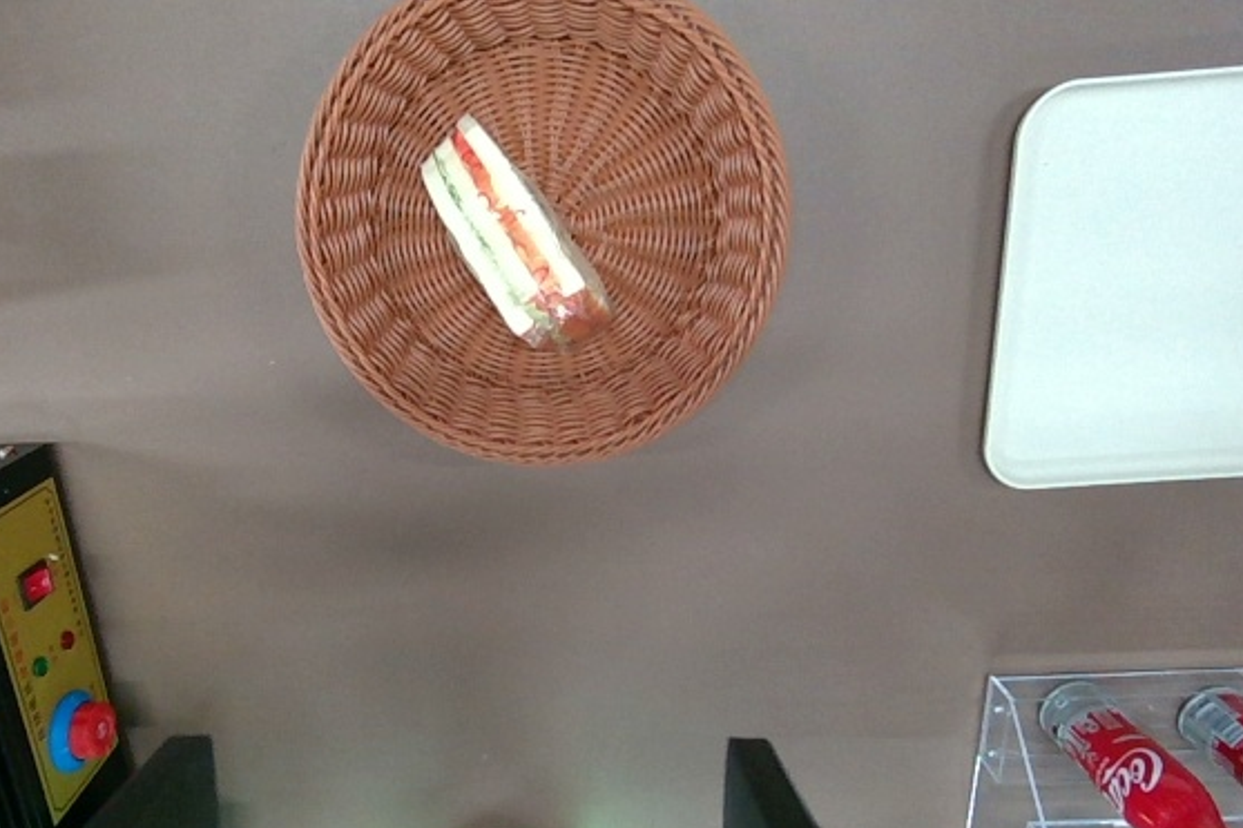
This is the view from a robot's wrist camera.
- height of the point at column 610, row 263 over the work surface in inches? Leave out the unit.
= 0.6
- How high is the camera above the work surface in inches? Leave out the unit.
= 23.2
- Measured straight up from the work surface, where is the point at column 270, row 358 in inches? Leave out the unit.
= 0.0
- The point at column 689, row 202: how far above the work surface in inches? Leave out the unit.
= 0.6
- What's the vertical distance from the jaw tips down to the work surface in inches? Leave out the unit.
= 17.9
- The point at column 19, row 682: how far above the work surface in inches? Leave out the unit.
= 4.1
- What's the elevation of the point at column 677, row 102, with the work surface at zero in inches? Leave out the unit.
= 0.7
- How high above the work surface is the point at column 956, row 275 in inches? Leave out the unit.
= 0.0
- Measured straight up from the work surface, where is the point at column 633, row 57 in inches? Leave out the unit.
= 0.7
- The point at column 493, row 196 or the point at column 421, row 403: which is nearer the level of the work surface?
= point at column 421, row 403
